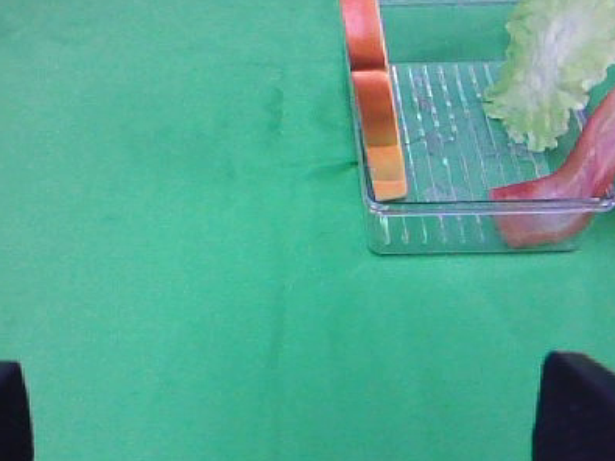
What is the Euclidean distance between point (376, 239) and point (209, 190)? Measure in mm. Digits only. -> 108
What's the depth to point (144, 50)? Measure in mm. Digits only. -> 560
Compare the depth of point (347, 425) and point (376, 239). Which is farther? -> point (376, 239)
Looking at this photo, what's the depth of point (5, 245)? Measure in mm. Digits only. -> 446
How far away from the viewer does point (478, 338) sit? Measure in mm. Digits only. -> 414
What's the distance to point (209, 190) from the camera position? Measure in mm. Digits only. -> 476
